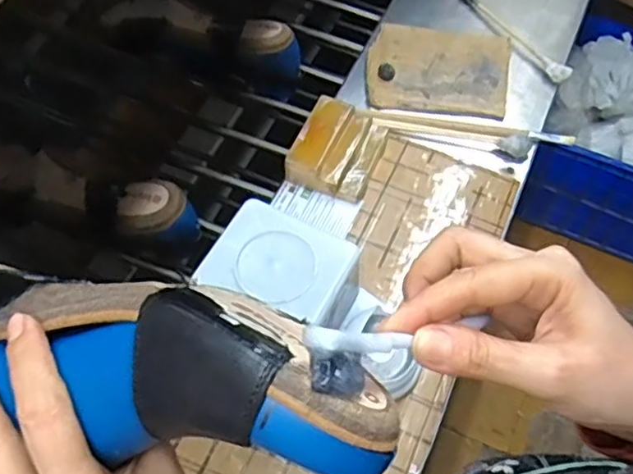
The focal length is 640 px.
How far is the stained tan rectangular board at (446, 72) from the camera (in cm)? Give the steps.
Endpoints: (365, 65), (508, 78)
Physical size ≈ 17.1 cm
Size in the image = √((508 - 365)² + (78 - 65)²) = 144 px
Depth = focal length × physical size / size in the image = 640 × 17.1 / 144 = 76.0 cm
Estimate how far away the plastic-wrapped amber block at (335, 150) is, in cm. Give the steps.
Endpoints: (353, 105), (317, 192)
Physical size ≈ 9.8 cm
Size in the image = √((353 - 317)² + (192 - 105)²) = 94 px
Depth = focal length × physical size / size in the image = 640 × 9.8 / 94 = 66.7 cm
